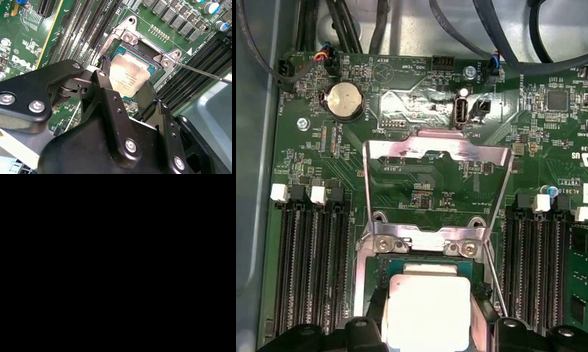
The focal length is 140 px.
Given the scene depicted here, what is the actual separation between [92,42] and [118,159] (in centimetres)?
10.9

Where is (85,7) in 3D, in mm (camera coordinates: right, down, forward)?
(-25, -67, 121)

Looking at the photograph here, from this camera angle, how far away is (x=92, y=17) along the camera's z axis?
12.6 cm

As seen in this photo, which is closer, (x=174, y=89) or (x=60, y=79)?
(x=60, y=79)

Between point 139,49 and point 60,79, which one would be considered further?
point 139,49

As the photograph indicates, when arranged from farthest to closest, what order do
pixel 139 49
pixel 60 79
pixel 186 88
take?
1. pixel 186 88
2. pixel 139 49
3. pixel 60 79

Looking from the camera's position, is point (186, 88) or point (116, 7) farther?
point (186, 88)

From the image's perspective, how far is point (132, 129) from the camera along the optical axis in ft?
0.240

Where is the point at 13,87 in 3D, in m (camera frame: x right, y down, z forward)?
(-0.047, 0.001, 0.065)

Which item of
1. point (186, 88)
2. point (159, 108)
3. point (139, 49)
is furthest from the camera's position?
point (186, 88)

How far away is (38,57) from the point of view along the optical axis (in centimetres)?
15.0

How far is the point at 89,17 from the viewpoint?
0.411 feet

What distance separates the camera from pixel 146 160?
0.069 metres

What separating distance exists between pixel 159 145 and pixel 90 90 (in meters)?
0.061

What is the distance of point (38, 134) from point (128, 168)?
0.042 meters

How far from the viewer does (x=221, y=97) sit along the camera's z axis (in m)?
0.155

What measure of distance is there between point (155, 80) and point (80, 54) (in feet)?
0.282

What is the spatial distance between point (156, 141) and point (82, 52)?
0.345 ft

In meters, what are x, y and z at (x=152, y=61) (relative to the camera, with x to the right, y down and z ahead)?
(0.038, -0.025, 0.146)

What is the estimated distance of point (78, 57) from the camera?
0.480ft

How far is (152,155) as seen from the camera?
7.3 centimetres

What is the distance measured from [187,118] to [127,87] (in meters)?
0.066

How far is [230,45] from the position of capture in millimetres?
126
